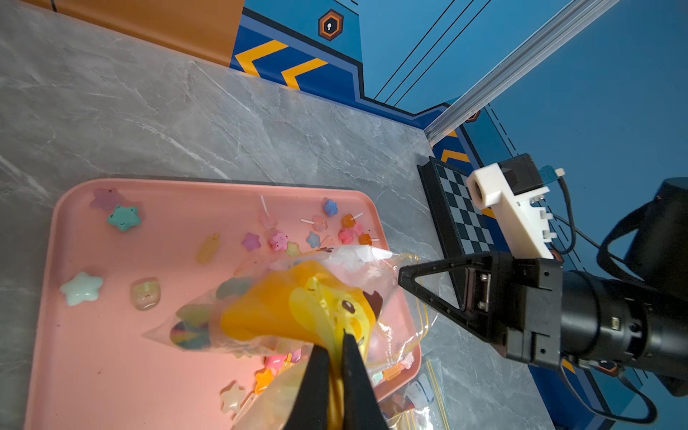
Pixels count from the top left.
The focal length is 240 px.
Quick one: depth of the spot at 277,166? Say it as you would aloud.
Thirty-six centimetres.

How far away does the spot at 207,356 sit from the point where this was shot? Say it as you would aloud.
Twenty-two centimetres.

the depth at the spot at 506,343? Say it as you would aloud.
Sixteen centimetres.

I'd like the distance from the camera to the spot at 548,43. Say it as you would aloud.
Fifty-two centimetres.

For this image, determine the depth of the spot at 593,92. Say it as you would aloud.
Forty-eight centimetres.

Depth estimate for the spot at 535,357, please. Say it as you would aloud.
Fifteen centimetres.

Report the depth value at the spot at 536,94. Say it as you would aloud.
Fifty-five centimetres.

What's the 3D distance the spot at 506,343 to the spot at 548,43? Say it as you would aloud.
Sixty-five centimetres.

